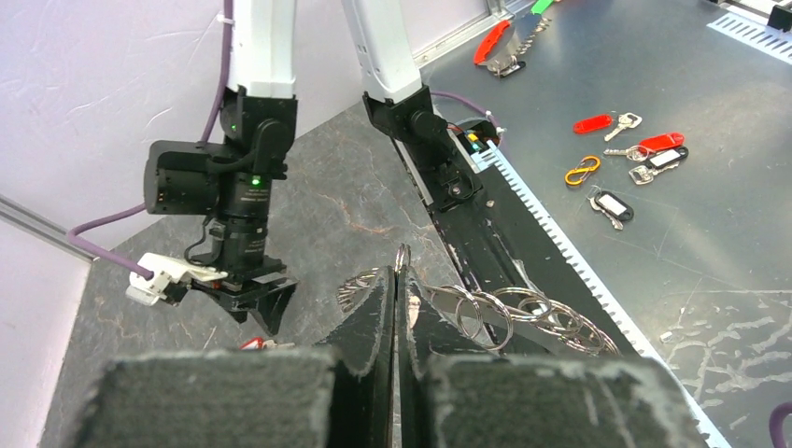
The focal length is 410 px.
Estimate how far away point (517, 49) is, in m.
0.688
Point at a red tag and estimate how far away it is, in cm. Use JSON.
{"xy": [664, 142], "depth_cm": 48.1}
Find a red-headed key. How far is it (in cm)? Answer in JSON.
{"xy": [595, 123], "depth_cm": 54.0}
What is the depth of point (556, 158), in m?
0.539
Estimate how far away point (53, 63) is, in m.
0.648
